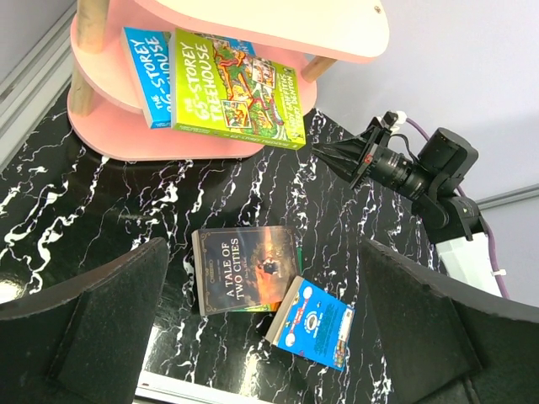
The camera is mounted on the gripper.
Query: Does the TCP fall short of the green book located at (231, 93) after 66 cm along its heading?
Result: no
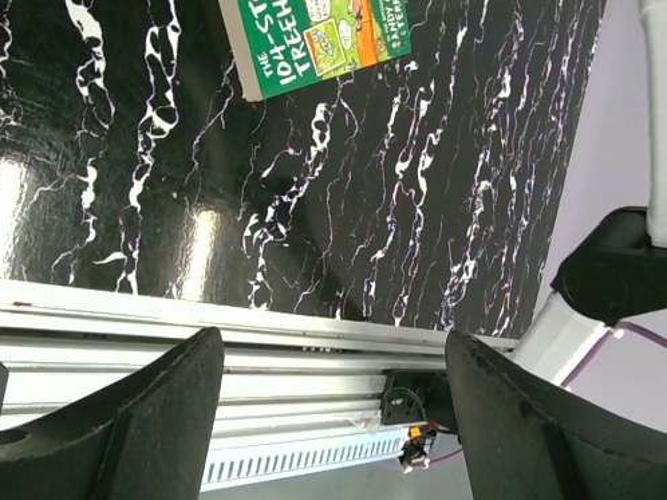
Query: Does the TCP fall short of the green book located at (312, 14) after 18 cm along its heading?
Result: yes
